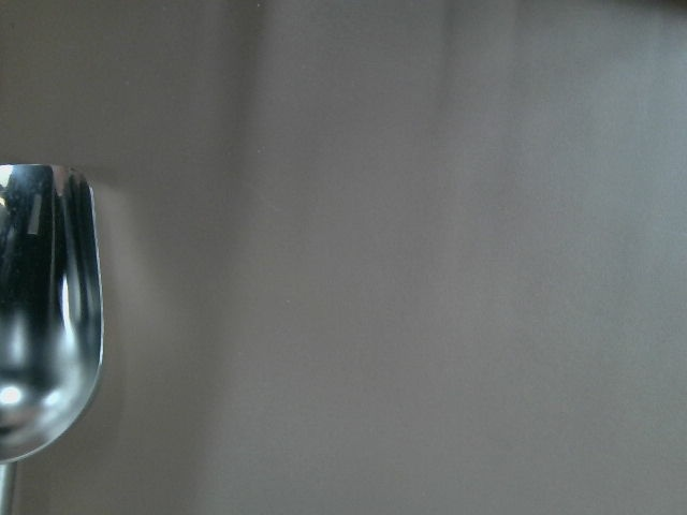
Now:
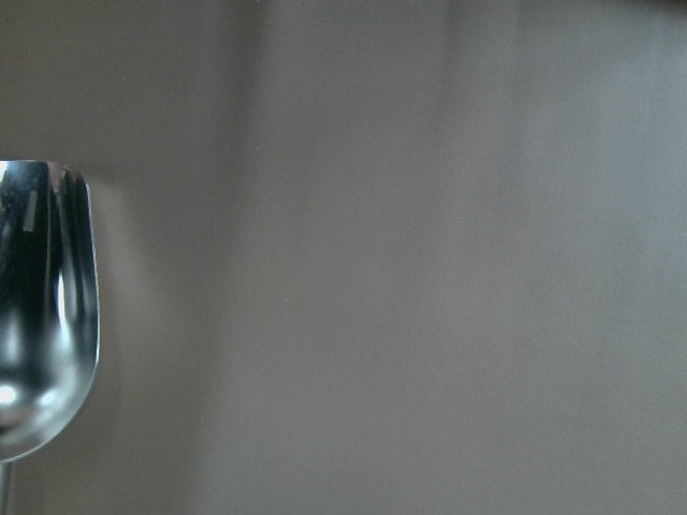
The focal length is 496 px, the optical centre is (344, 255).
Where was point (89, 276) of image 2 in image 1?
[93, 278]
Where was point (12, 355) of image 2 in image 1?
[17, 357]
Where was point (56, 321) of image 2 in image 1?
[60, 323]
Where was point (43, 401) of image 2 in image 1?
[48, 402]
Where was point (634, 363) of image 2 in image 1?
[635, 362]
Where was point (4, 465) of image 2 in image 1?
[9, 464]
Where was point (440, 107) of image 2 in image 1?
[439, 109]
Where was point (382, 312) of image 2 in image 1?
[383, 313]
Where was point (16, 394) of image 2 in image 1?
[21, 394]
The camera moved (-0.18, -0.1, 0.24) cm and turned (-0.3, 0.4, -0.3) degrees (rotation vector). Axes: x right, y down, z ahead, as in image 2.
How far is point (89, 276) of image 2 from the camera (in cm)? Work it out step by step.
In image 1: (93, 278)
Lens distortion: small
Corrected for the turn = (93, 278) rotated by (0.3, -0.4, 0.3) degrees = (89, 274)
Disparity in y = 274 - 276 = -2 px, too small to triangulate
Depth by eye ≈ 24.9 cm
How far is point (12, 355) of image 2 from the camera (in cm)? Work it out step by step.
In image 1: (17, 357)
Lens distortion: small
Corrected for the turn = (17, 357) rotated by (0.3, -0.4, 0.3) degrees = (12, 353)
Disparity in y = 353 - 355 = -2 px, too small to triangulate
Depth by eye ≈ 24.4 cm
